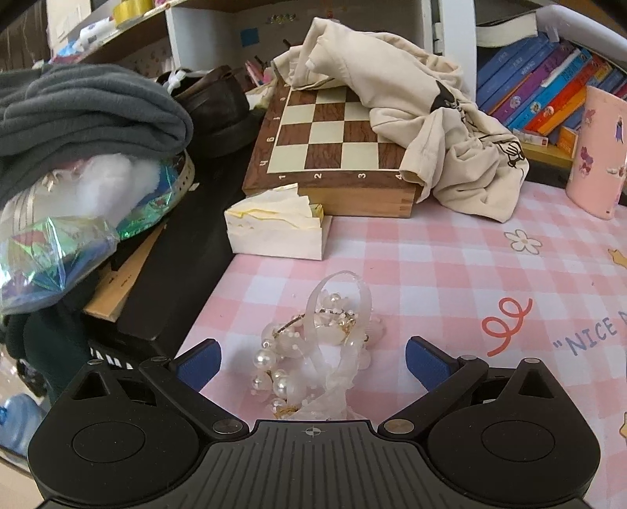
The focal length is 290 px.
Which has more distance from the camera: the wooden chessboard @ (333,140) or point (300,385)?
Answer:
the wooden chessboard @ (333,140)
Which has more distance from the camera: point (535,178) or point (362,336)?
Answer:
point (535,178)
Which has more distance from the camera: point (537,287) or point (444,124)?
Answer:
point (444,124)
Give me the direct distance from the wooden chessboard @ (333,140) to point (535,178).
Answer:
about 32.4 cm
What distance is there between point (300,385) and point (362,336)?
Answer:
about 4.7 cm
